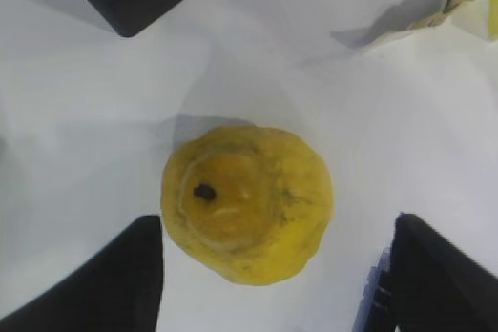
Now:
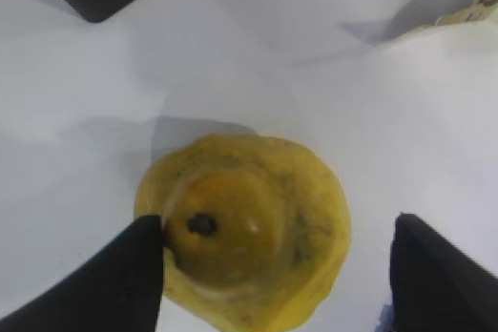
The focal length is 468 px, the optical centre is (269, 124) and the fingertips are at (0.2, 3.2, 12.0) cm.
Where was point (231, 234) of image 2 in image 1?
[228, 200]
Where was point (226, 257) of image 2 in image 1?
[225, 217]
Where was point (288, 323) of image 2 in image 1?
[282, 274]
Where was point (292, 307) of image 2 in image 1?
[284, 260]
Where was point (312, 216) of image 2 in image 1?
[296, 189]
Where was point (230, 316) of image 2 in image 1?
[234, 266]
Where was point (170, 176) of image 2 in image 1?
[186, 161]
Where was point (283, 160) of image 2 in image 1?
[275, 146]
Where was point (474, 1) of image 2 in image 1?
[441, 9]
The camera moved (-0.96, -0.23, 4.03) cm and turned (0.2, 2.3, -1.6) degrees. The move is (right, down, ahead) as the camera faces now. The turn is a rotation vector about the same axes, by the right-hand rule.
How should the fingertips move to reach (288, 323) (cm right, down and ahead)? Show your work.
Same point in image 1: (282, 274)
Lens distortion: small
Without the rotation = (282, 274) rotated by (-0.2, -2.3, 1.6) degrees = (259, 276)
Parallax in y = 276 - 323 = -47 px
Pixels from centre = 276 - 124 = 152 px
Depth = (focal length · move down - pixels from centre · move ahead) / parallax = (468 · (-0.23) - 152 · 4.03) / (-47) = (-107.64 - 612.56) / (-47) = -720.2 / (-47) = 15.3 cm
Right of the camera = (x - centre x) · depth / focal length = (288 - 269) · 15.3 / 468 = 0.6 cm
Down from the camera = (y - centre y) · depth / focal length = (323 - 124) · 15.3 / 468 = 6.5 cm
From the fingertips = (right, down, depth) - fingertips = (0.6, 6.5, 15.3) - (0.2, 3.2, 12.0) = (0.4, 3.3, 3.3) cm
Is that point where the fingertips would close? no
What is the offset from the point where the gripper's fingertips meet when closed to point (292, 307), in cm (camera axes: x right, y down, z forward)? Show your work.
Same point in image 1: (284, 260)
Lens distortion: small
Without the rotation = (284, 260) rotated by (-0.2, -2.3, 1.6) degrees = (261, 262)
Parallax in y = 262 - 307 = -45 px
Pixels from centre = 262 - 124 = 138 px
Depth = (focal length · move down - pixels from centre · move ahead) / parallax = (468 · (-0.23) - 138 · 4.03) / (-45) = (-107.64 - 556.14) / (-45) = -663.78 / (-45) = 14.8 cm
Right of the camera = (x - centre x) · depth / focal length = (292 - 269) · 14.8 / 468 = 0.7 cm
Down from the camera = (y - centre y) · depth / focal length = (307 - 124) · 14.8 / 468 = 5.8 cm
From the fingertips = (right, down, depth) - fingertips = (0.7, 5.8, 14.8) - (0.2, 3.2, 12.0) = (0.5, 2.6, 2.8) cm
Is that point where the fingertips would close? no
